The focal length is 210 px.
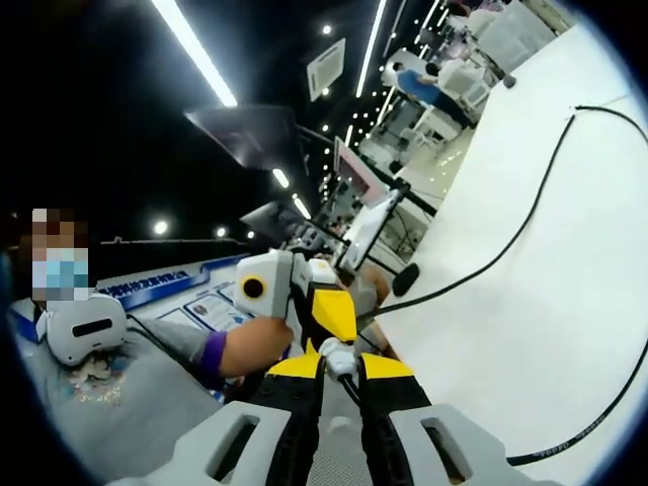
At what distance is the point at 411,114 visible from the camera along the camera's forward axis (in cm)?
470.9

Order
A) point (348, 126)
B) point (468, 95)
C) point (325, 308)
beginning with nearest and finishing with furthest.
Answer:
point (325, 308) → point (468, 95) → point (348, 126)

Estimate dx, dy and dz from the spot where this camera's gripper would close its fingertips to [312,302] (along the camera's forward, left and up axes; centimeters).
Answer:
(4.1, 2.0, 2.3)

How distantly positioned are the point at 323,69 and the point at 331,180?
286.0 cm

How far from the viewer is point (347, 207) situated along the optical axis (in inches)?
186.76

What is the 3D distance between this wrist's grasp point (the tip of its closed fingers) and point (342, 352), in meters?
0.007

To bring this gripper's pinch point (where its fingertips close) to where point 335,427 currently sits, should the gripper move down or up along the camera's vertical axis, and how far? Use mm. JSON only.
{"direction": "down", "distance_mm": 173}

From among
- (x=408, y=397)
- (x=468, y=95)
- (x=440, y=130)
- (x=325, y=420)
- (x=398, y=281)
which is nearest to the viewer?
(x=408, y=397)

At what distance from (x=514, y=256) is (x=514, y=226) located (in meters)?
0.06

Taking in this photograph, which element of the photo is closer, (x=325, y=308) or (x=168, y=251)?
(x=325, y=308)

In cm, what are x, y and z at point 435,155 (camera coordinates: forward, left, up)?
(408.5, -231.7, 219.3)

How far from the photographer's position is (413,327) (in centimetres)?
39.8

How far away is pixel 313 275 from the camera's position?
0.18m

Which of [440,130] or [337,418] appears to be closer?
[337,418]

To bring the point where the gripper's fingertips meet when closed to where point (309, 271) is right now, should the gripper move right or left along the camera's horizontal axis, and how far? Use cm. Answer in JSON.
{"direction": "left", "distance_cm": 2.5}

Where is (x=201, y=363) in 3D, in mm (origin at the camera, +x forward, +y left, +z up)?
(311, 248, -211)

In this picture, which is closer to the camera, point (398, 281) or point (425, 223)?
point (398, 281)

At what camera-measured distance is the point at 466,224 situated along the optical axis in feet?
1.38

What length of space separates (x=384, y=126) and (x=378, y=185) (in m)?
5.80

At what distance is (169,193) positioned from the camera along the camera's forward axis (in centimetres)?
180.7

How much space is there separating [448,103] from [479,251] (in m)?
3.58

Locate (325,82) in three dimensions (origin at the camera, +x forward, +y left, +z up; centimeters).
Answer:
(259.1, 11.8, 267.4)

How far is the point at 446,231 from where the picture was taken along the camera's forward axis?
0.50 metres

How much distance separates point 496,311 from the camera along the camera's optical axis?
222mm

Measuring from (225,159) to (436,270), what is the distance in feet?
9.34

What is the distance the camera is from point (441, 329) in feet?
1.03

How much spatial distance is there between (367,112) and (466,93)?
4067 millimetres
